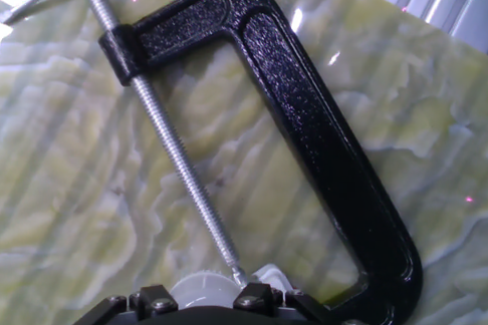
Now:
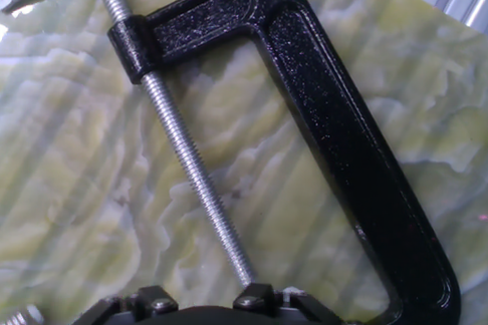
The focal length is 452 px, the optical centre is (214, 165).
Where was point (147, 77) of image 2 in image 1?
[135, 80]
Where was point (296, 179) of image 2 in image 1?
[273, 167]
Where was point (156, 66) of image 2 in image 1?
[142, 70]
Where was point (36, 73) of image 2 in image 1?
[37, 79]
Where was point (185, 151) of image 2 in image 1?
[171, 146]
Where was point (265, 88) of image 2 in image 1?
[243, 86]
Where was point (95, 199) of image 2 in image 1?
[94, 190]
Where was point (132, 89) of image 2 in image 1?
[122, 90]
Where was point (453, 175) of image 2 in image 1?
[415, 160]
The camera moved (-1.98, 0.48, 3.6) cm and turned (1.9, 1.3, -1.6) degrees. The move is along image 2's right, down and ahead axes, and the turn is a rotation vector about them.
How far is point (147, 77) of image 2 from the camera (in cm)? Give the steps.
In image 1: (135, 80)
Lens distortion: small
Without the rotation = (135, 80) rotated by (-1.9, -1.3, 1.6) degrees = (127, 93)
Parallax in x = 127 - 147 = -20 px
Pixels from centre = 127 - 214 = -87 px
Depth = (focal length × move right - pixels from centre × move ahead) / parallax = (452 × (-1.98) - (-87) × 3.6) / (-20) = (-894.96 - (-313.2)) / (-20) = -581.76 / (-20) = 29.1 cm
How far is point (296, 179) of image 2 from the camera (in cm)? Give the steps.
In image 1: (273, 167)
Lens distortion: small
Without the rotation = (273, 167) rotated by (-1.9, -1.3, 1.6) degrees = (262, 183)
Parallax in x = 262 - 296 = -34 px
Pixels from centre = 262 - 214 = 48 px
Depth = (focal length × move right - pixels from centre × move ahead) / parallax = (452 × (-1.98) - 48 × 3.6) / (-34) = (-894.96 - 172.8) / (-34) = -1067.76 / (-34) = 31.4 cm
